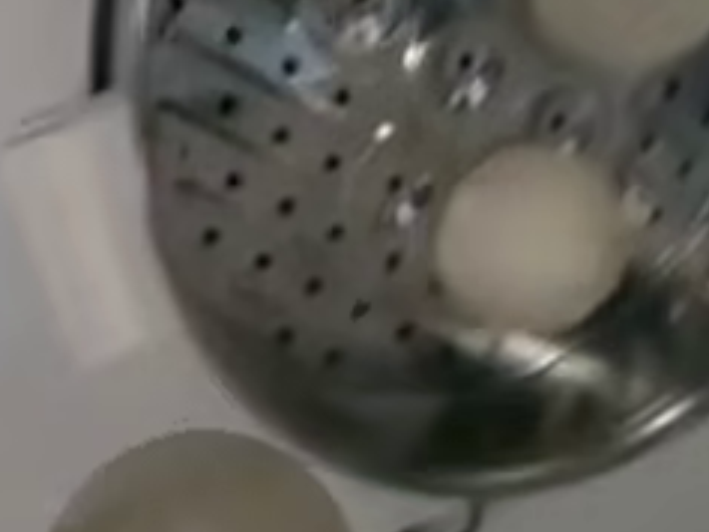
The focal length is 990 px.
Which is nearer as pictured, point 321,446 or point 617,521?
point 321,446

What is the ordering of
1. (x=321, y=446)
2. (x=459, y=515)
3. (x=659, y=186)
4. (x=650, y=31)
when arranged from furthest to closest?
1. (x=459, y=515)
2. (x=659, y=186)
3. (x=650, y=31)
4. (x=321, y=446)

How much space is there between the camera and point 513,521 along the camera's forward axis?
0.673m

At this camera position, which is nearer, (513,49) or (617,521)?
(513,49)

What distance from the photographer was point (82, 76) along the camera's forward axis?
48.5 centimetres

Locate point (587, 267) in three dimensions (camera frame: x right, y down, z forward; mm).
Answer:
(86, 2, 404)

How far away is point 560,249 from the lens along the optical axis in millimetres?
401

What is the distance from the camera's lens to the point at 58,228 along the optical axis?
309 millimetres

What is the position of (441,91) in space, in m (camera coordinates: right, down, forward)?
(0.031, -0.066, 0.403)

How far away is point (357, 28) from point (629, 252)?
0.525 feet

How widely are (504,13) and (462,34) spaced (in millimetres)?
18

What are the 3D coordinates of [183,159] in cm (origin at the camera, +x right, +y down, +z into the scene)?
(-6.4, -3.9, 36.8)

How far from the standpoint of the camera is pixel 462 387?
0.432 meters

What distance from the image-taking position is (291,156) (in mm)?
385

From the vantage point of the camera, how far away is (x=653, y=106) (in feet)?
1.454

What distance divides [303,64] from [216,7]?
0.129 feet

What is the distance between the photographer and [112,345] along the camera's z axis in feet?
1.073

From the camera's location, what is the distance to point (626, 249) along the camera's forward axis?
1.358 feet

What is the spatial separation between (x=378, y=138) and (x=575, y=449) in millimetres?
140

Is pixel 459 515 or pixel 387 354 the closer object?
pixel 387 354

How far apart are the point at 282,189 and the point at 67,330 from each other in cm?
10.6

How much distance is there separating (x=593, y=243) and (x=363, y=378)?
0.103m

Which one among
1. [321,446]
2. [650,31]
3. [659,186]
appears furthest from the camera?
[659,186]
